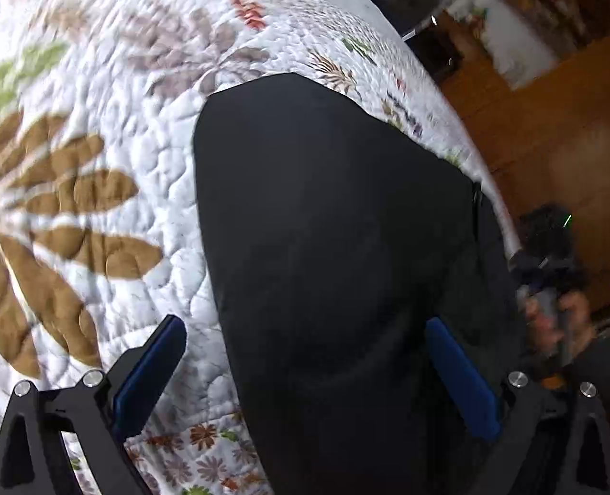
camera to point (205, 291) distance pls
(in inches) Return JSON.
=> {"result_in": 5.4}
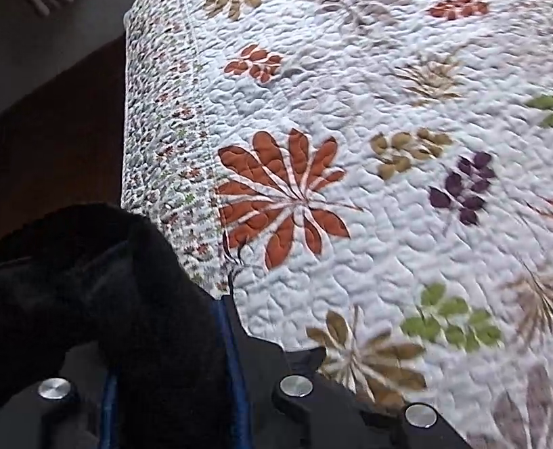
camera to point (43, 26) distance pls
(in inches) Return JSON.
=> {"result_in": 45.9}
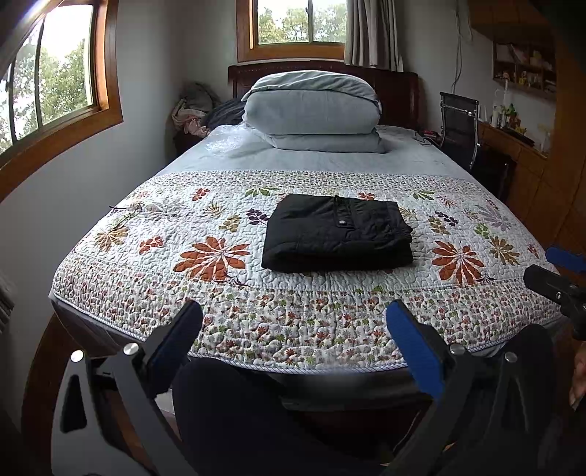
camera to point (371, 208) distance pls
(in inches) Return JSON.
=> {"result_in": 20.8}
